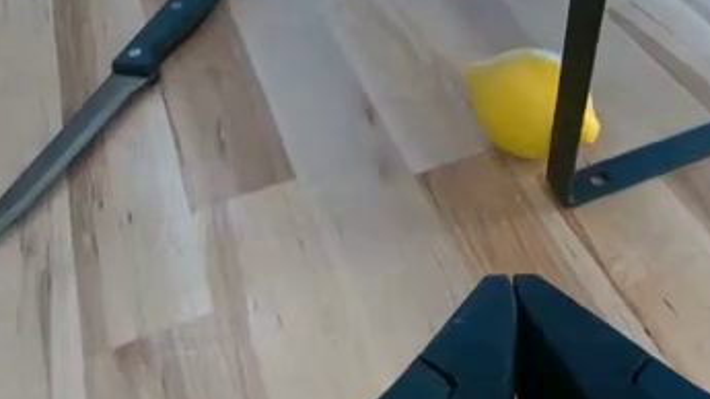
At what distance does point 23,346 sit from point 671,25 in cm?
31.6

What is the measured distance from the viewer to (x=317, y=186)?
0.28m

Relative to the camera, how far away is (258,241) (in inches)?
10.37

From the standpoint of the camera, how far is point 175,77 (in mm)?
337

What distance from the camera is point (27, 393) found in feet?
0.77

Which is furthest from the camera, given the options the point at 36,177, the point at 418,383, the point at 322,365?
the point at 36,177

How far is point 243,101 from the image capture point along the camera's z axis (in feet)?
1.05

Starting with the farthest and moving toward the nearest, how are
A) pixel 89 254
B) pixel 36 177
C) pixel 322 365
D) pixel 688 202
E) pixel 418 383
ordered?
pixel 36 177 > pixel 89 254 > pixel 688 202 > pixel 322 365 > pixel 418 383

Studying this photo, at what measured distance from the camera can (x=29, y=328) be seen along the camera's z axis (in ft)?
0.82

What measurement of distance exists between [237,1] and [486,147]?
17.5 cm

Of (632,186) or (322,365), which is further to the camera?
(632,186)

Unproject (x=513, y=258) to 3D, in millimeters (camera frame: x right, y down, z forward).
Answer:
(59, 22, 243)

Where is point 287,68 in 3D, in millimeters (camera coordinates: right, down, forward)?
(-31, -64, 332)

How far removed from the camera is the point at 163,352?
0.778 ft

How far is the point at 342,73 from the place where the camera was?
0.33 m

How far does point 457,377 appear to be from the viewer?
0.226 ft

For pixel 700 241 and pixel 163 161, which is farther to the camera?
pixel 163 161

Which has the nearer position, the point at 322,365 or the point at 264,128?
the point at 322,365

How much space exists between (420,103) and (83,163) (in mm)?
147

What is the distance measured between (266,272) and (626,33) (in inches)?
8.42

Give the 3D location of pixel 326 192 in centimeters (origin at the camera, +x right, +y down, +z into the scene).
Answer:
(-1.0, -0.3, 27.6)

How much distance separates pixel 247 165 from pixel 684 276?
180 mm

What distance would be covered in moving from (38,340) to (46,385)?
0.02 meters
